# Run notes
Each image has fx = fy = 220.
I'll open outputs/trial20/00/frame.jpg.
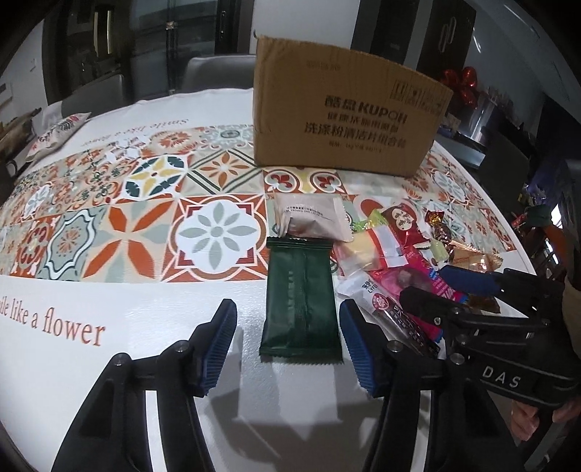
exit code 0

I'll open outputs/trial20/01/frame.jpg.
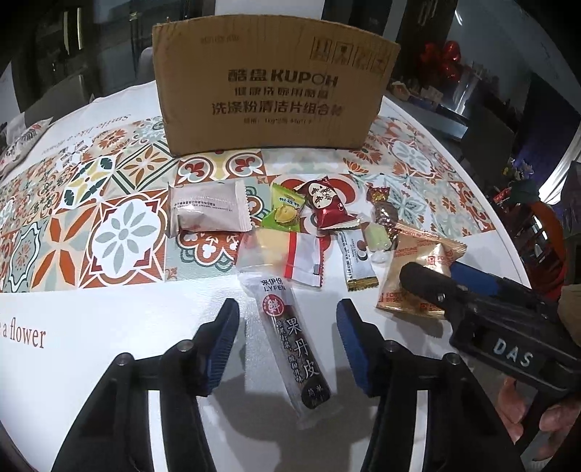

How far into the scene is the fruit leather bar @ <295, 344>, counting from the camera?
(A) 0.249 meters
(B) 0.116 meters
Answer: (B)
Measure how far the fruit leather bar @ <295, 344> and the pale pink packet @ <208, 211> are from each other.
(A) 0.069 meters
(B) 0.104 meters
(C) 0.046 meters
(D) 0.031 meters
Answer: (B)
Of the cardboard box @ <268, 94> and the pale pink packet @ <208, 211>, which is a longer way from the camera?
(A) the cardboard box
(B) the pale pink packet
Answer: (A)
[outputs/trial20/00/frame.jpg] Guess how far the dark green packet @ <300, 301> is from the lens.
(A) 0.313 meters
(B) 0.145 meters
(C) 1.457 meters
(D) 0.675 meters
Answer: (B)
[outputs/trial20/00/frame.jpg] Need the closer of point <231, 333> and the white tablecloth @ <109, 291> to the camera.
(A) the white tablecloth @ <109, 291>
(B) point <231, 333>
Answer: (B)
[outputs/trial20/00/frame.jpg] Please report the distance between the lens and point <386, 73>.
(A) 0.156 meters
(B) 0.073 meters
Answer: (A)
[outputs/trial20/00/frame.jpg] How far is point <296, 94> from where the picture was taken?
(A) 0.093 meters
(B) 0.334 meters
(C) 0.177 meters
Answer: (C)
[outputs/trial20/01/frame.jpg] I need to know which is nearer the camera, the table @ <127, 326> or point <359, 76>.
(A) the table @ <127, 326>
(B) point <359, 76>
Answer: (A)
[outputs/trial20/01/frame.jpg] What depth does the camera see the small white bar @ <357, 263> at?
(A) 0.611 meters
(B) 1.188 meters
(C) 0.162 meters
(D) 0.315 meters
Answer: (C)
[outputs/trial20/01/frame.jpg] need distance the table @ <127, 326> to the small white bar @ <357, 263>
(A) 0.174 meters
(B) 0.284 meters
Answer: (A)
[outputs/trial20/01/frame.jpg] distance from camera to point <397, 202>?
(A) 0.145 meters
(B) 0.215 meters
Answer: (B)
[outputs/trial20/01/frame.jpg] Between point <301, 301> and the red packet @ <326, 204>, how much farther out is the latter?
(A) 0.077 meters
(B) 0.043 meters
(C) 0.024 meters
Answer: (C)
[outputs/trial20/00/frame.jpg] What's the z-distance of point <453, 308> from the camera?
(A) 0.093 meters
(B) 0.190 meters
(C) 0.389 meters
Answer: (A)
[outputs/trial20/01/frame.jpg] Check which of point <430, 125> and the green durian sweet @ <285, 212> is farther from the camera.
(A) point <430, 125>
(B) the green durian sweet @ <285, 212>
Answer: (A)
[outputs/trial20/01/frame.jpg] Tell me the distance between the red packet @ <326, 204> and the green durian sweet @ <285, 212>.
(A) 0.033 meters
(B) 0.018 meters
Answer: (A)
